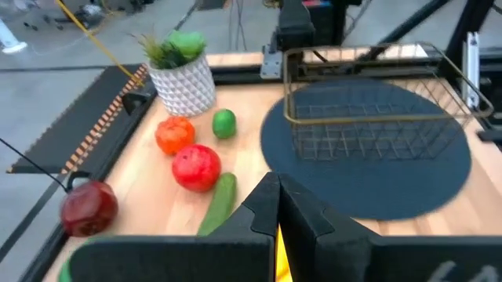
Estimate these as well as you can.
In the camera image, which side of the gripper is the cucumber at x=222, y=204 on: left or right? left
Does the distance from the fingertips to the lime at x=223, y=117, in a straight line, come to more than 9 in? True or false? true
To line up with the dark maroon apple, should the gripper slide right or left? left
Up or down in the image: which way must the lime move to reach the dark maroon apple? down
